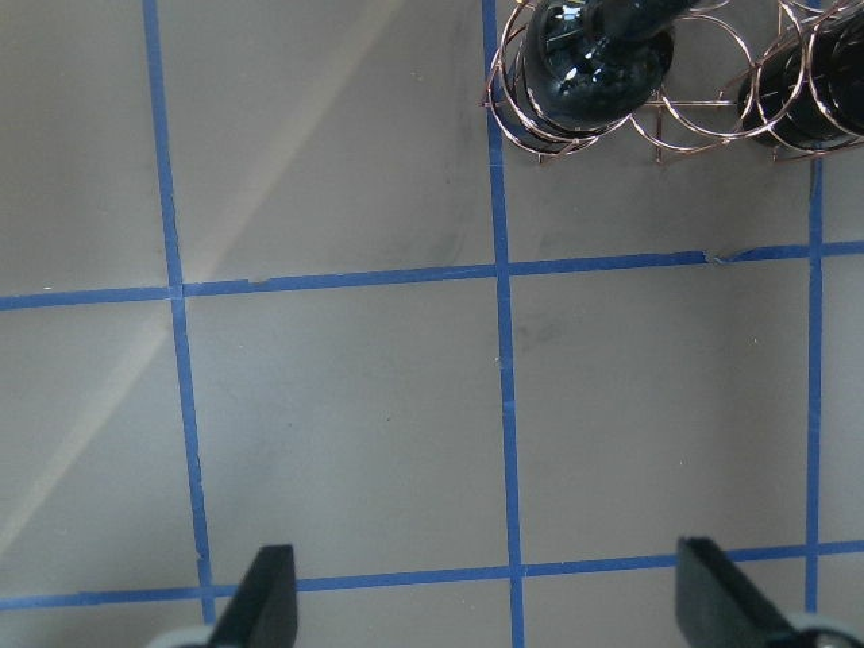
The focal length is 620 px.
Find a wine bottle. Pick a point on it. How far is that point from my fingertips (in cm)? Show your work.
Where the fingertips would meet: pixel (482, 554), depth ≈ 16.0 cm
Wine bottle: pixel (598, 54), depth ≈ 27.9 cm
Ahead = object depth − fingertip depth = 27.9 − 16.0 = 11.9 cm
Right of the fingertips ≈ 6.0 cm
Down from the fingertips ≈ -17.9 cm
Distance = √(ahead² + right² + down²) = √(11.9² + 6.0² + (-17.9)²) = 22.3 cm
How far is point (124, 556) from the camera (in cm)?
48.8
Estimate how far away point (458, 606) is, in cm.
49.8
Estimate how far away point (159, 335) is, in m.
0.47
